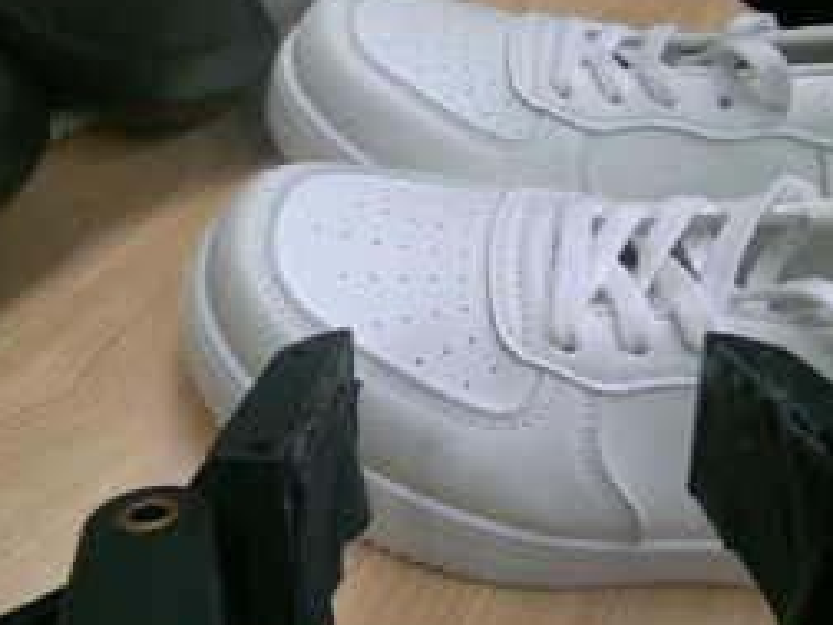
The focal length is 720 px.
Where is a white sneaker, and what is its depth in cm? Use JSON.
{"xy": [527, 302], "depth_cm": 17.3}
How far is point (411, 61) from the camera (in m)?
0.23
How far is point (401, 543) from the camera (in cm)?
18.9
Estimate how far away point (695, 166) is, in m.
0.22
